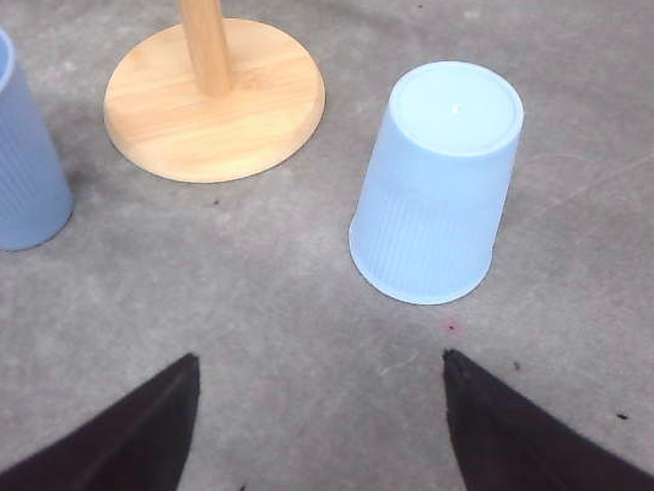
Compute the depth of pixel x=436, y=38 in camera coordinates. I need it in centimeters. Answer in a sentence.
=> The distance from the camera to pixel x=436, y=38 is 42.6 cm.
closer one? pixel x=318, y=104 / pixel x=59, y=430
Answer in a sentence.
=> Between pixel x=59, y=430 and pixel x=318, y=104, the nearer to the camera turns out to be pixel x=59, y=430.
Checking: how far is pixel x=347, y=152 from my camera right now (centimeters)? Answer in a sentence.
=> Pixel x=347, y=152 has a depth from the camera of 36.6 cm.
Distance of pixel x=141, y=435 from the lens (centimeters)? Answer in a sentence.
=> From where the picture was taken, pixel x=141, y=435 is about 9.1 cm away.
